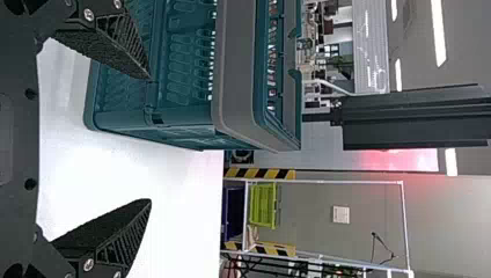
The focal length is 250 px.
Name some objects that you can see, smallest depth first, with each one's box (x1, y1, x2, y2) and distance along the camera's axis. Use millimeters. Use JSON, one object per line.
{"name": "teal plastic crate", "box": [85, 0, 287, 149], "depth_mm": 291}
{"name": "black metal column", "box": [303, 85, 491, 151], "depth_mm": 1271}
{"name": "lime green plastic crate", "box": [249, 183, 279, 229], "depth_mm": 1928}

